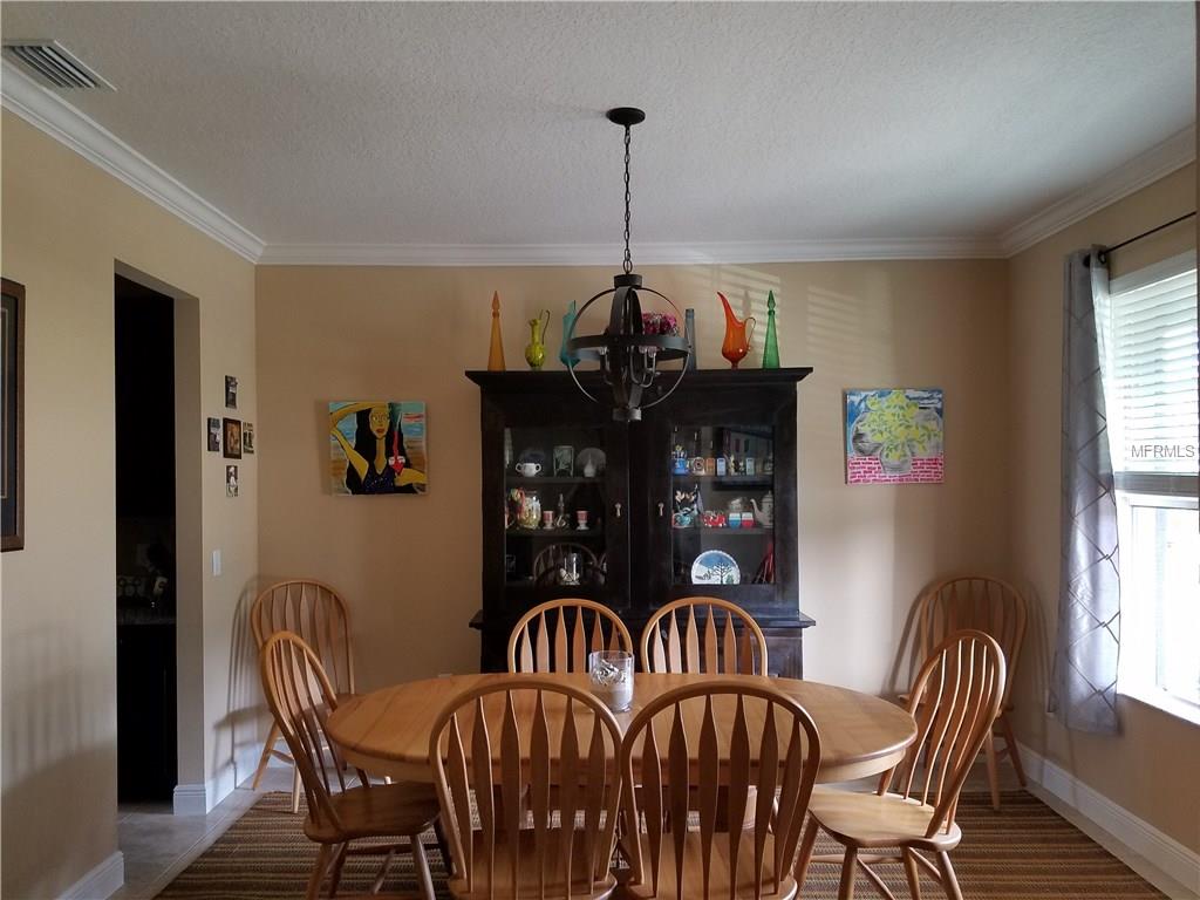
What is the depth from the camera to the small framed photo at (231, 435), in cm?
442.4
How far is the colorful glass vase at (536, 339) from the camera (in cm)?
449.6
